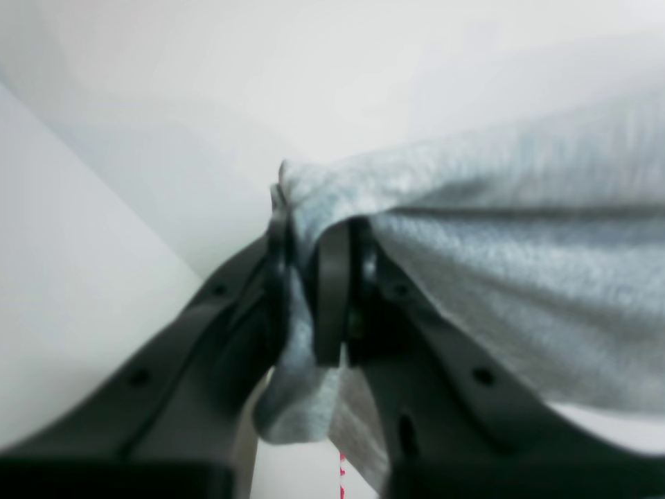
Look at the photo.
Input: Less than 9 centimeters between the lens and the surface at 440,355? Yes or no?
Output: Yes.
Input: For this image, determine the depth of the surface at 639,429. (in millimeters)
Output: It's 375 millimeters away.
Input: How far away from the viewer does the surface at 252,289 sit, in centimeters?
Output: Approximately 8.9 centimeters.
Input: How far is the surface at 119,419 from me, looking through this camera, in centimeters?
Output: Looks like 5.2 centimeters.
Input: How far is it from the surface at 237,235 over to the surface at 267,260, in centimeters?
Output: 56.4 centimeters or so.
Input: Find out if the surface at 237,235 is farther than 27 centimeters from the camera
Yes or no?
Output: Yes.
